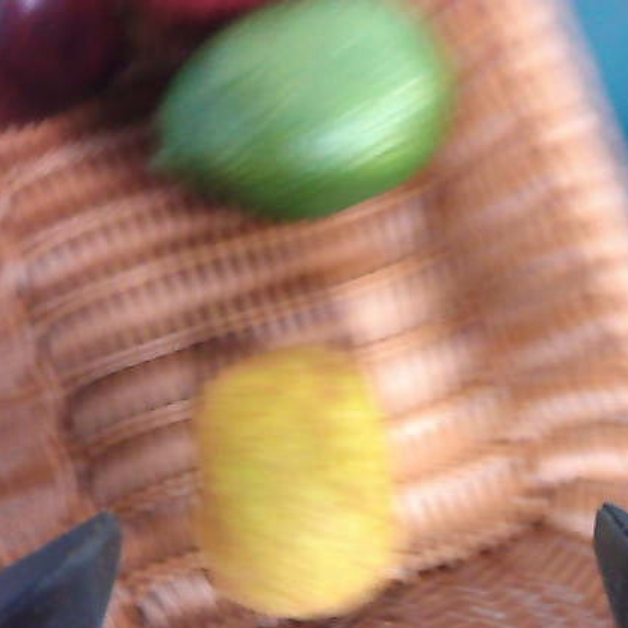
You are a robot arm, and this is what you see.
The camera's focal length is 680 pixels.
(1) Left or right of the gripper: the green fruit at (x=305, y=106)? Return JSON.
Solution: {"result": "left"}
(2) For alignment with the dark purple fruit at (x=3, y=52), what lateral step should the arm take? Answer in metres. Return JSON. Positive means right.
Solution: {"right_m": -0.090}
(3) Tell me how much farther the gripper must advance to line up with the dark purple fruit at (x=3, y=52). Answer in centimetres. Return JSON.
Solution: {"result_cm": 8.4}
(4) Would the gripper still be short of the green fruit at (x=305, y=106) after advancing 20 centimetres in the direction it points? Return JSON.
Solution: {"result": false}
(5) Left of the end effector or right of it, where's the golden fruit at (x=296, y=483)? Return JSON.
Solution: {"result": "left"}
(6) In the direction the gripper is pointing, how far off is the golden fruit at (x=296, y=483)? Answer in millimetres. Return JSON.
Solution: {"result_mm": 43}
